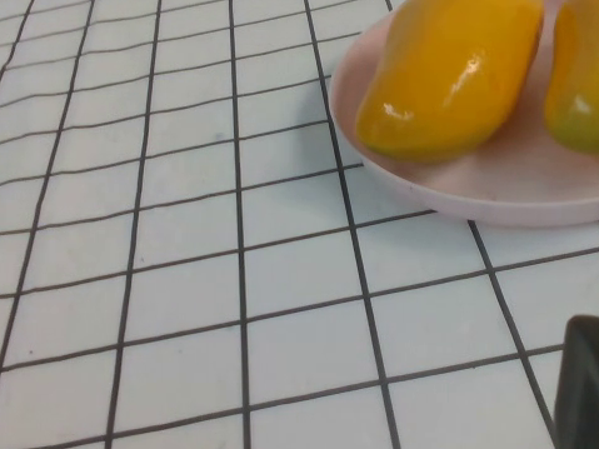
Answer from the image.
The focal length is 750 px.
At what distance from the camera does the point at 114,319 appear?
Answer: approx. 12.0 in
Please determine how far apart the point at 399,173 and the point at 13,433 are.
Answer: approx. 7.2 in
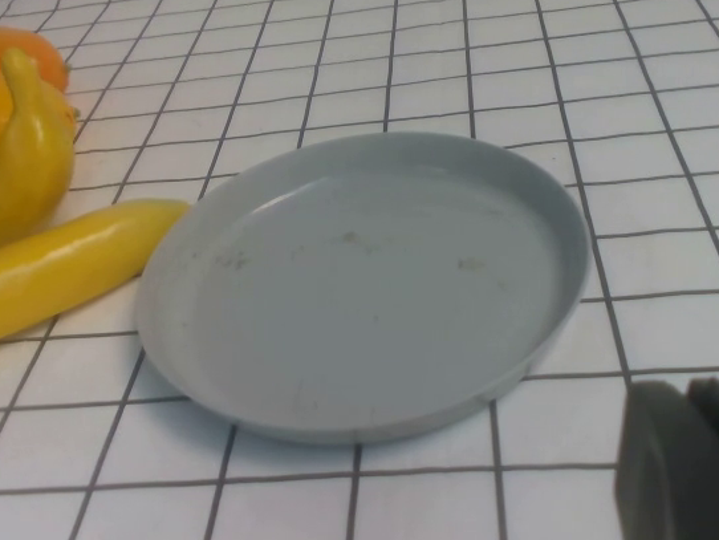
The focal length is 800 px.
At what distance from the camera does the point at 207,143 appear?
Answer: approx. 19.3 in
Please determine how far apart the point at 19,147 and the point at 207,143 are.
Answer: approx. 4.8 in
